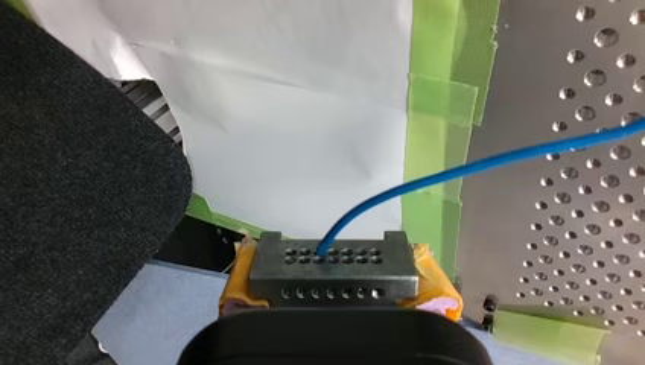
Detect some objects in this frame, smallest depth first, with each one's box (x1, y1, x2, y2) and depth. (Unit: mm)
perforated metal plate: [459, 0, 645, 363], 290 mm
dark gray fabric: [0, 2, 192, 365], 417 mm

